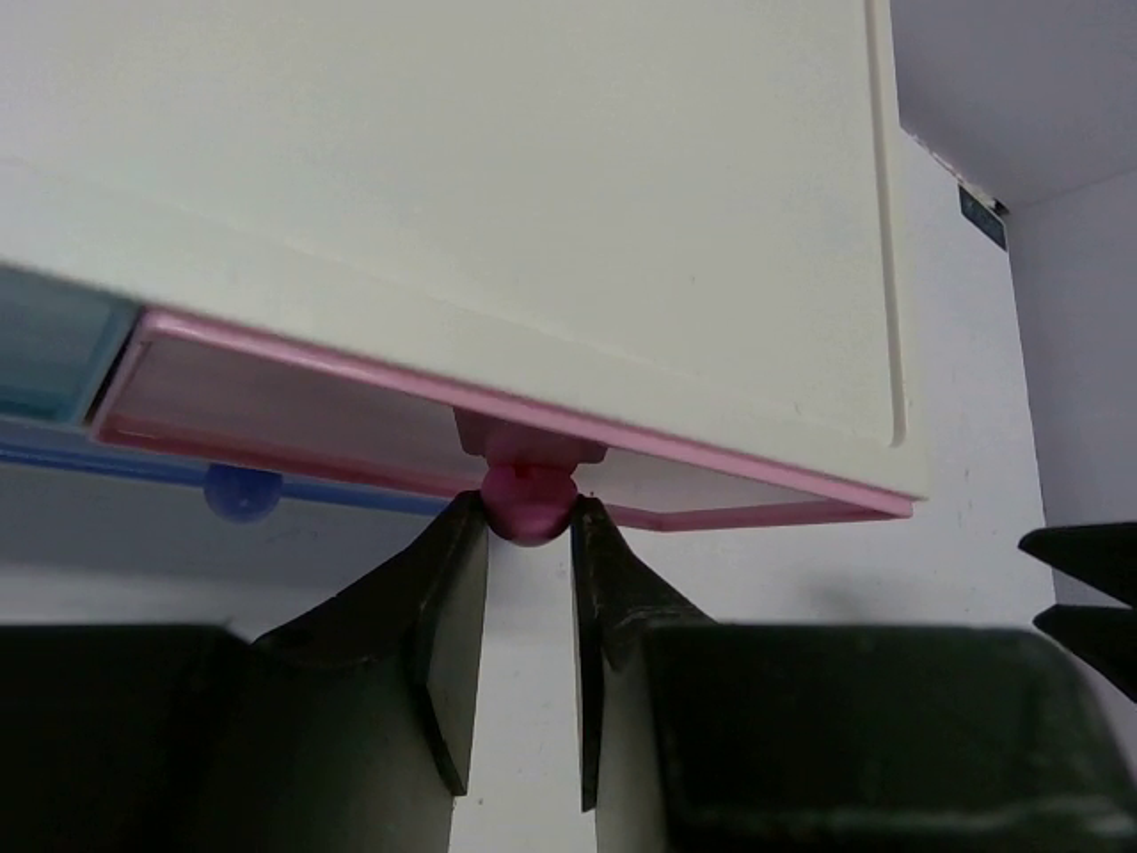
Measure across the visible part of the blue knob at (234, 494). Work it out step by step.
Physical size ~ 1.8 cm
Endpoints: (204, 489), (277, 501)
Size in pixels = sqrt((277 - 204)**2 + (501 - 489)**2) = 74 px
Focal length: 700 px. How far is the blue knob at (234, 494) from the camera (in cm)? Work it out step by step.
Depth = focal length * physical size / size in pixels = 700 * 1.8 / 74 = 17.0 cm
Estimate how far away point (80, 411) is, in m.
0.112
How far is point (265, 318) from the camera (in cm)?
7.1
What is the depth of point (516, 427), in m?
0.108
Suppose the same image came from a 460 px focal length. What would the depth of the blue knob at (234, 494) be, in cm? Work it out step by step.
Depth = focal length * physical size / size in pixels = 460 * 1.8 / 74 = 11.2 cm
